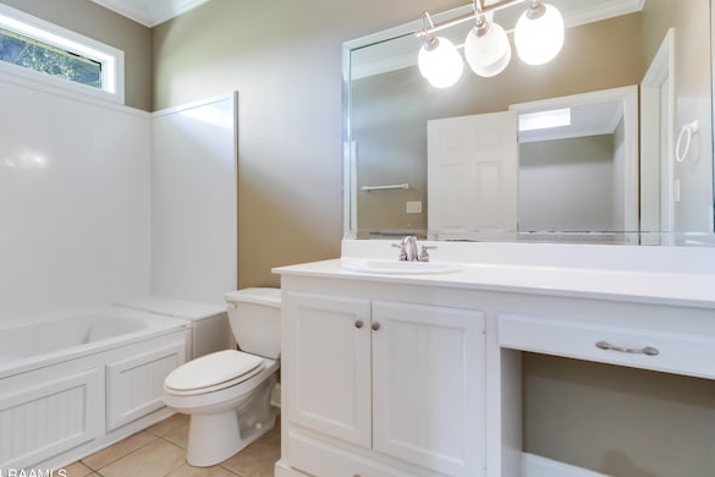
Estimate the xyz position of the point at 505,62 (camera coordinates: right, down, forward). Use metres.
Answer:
(0.65, -0.77, 1.61)

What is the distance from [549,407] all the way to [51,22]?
11.7ft

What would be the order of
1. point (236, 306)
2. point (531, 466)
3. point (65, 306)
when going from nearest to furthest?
point (531, 466)
point (236, 306)
point (65, 306)

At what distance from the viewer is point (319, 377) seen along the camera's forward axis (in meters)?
1.38

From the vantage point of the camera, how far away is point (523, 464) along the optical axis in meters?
1.52

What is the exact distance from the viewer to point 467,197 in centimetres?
170

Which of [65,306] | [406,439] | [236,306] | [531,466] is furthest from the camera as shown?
[65,306]

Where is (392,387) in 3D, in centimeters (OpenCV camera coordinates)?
(12, 51, 125)

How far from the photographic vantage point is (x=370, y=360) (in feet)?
4.19

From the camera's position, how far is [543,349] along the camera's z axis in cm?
105

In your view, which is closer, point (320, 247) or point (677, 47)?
point (677, 47)

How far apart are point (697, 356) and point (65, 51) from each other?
11.7ft

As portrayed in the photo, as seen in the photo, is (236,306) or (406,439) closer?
(406,439)

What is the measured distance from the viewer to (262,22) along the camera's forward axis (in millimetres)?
2290

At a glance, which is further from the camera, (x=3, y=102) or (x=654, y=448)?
(x=3, y=102)

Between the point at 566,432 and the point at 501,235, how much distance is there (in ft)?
2.71

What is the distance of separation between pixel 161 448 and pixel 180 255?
1.32 m

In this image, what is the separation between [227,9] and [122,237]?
1.80 metres

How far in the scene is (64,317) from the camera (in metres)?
2.30

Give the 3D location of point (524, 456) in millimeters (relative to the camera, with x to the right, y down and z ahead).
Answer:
(693, 903, 1521)

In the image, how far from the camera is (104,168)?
8.48 ft

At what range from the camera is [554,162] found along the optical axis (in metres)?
1.52

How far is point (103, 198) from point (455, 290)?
2.60 metres
